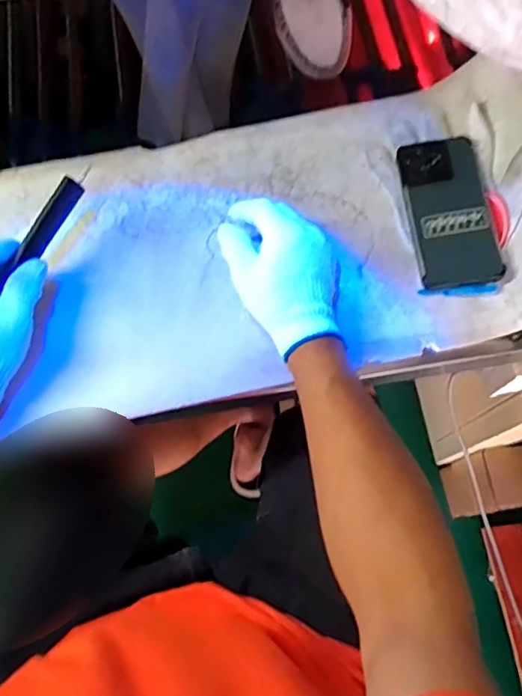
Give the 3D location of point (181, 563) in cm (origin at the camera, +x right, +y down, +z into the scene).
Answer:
(-8.4, 22.8, 58.6)

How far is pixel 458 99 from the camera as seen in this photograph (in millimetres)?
604

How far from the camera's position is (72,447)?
623 mm

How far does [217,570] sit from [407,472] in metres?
0.254

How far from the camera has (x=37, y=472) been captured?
59.0 centimetres

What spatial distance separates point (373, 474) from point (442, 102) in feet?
1.404

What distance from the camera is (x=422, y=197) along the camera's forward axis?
571 millimetres

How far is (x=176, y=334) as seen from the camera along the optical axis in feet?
1.822

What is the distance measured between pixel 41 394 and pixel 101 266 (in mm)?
147

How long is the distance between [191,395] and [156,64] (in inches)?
12.53

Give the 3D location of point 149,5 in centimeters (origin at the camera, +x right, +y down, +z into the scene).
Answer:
(-9.3, -28.8, 46.5)

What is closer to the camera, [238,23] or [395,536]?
[395,536]

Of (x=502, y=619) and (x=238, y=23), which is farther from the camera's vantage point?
(x=502, y=619)

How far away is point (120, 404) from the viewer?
538mm

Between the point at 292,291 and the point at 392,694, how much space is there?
30.9 centimetres

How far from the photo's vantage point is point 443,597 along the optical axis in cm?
38.6

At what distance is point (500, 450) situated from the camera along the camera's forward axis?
3.159 feet

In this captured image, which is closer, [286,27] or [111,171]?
[111,171]

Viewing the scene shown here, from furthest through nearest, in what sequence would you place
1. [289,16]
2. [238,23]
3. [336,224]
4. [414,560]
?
[289,16] → [336,224] → [238,23] → [414,560]

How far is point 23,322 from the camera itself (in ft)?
1.636

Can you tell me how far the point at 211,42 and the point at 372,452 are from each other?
0.402m

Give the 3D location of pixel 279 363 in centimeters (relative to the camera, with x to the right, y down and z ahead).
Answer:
(1.8, 1.5, 54.1)

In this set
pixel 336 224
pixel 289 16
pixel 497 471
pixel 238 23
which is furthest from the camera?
pixel 497 471
